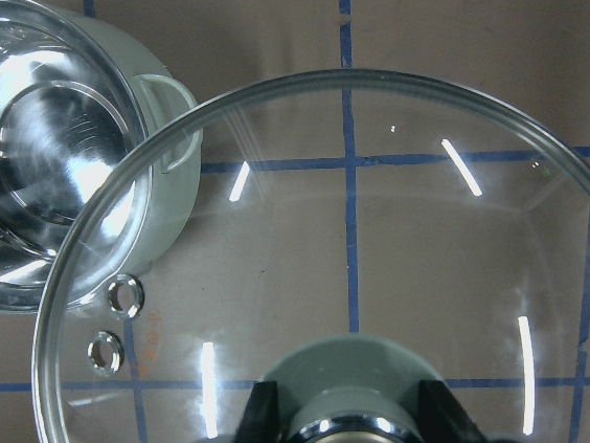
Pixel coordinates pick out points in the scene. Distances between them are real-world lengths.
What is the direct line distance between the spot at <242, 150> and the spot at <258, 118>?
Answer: 1.4in.
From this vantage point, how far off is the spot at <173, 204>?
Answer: 16.7in.
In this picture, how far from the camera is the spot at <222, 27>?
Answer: 18.3in.
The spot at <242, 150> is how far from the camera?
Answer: 19.0in.
